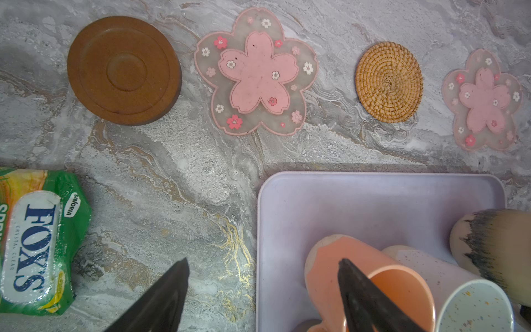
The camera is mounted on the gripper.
Is the gripper located right or left of the green candy bag at column 45, row 209 in the camera view? right
The green candy bag at column 45, row 209 is where the rattan coaster at column 388, row 72 needs to go. Does it have to move closer to the camera or farther from the camera? closer
I need the brown disc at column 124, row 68 at the rattan coaster at column 388, row 72. Do I move it left or right in the picture? right
Which vertical direction in the image is the rattan coaster at column 388, row 72 from the green candy bag at column 45, row 209? Answer up or down. up
For moving the brown disc to the green candy bag at column 45, row 209, state the direction in the image: up or down. down
